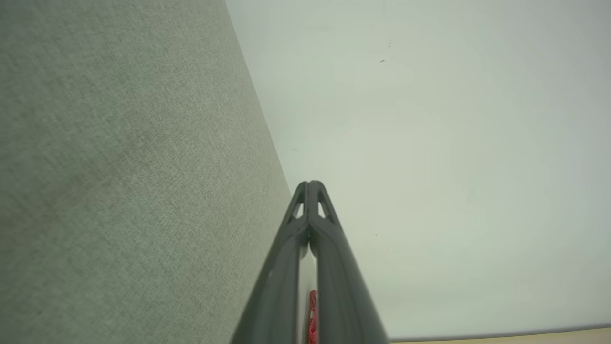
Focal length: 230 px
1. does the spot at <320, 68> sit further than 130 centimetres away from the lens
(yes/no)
no
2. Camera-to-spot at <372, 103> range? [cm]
about 57.1 centimetres
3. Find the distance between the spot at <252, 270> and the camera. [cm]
about 31.9 centimetres
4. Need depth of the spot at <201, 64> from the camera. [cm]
about 27.9 centimetres
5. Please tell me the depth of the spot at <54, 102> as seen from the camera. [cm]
about 11.7 centimetres
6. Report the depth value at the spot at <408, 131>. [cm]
about 56.7 centimetres
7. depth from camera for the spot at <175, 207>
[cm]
about 19.3 centimetres
